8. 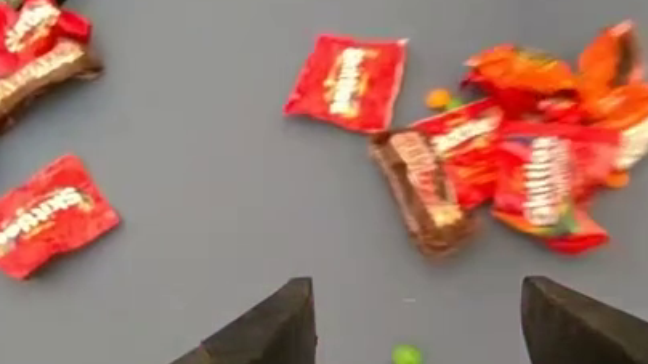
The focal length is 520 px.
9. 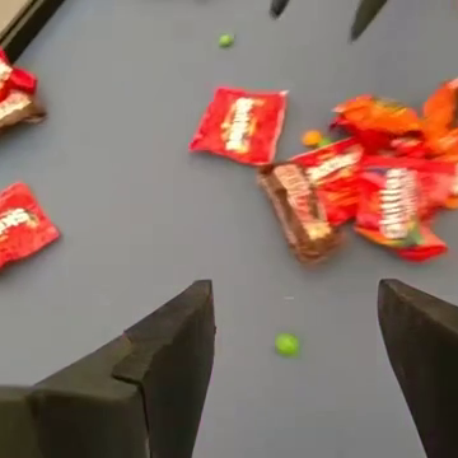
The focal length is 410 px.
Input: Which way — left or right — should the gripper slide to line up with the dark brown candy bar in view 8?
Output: Right
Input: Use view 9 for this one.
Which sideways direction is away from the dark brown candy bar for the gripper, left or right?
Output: Left
